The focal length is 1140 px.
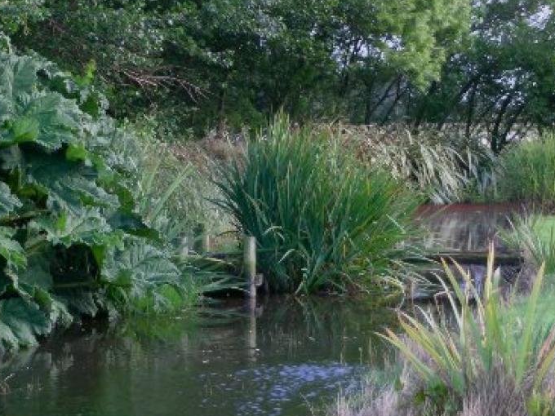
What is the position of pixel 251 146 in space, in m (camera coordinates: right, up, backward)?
(-0.28, 0.66, -12.24)

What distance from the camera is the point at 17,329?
8.51 metres

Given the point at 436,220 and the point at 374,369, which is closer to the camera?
the point at 374,369

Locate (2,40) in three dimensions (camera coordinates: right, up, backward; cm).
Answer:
(-227, 139, -944)

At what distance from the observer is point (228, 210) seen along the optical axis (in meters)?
12.8

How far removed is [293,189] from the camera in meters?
11.9

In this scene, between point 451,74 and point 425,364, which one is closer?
point 425,364

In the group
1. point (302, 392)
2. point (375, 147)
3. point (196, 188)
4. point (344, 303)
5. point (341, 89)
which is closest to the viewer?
point (302, 392)

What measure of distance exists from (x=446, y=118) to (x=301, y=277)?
2287cm

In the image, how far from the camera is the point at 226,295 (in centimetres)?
1198

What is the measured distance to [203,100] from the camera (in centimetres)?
2535

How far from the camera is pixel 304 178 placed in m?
12.0

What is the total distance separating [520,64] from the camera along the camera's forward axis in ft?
106

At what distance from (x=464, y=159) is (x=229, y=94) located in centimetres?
576

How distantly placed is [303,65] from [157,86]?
6711mm

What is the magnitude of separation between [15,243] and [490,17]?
2725cm

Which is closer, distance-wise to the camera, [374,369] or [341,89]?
[374,369]

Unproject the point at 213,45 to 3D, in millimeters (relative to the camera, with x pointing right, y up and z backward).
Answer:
(-1401, 3559, -25041)

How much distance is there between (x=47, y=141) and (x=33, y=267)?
1.07 metres

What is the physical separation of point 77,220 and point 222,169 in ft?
13.9

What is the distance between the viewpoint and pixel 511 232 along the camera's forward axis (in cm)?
1635

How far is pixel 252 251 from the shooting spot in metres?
11.6

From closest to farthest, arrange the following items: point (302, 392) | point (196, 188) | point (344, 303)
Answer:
point (302, 392) → point (344, 303) → point (196, 188)
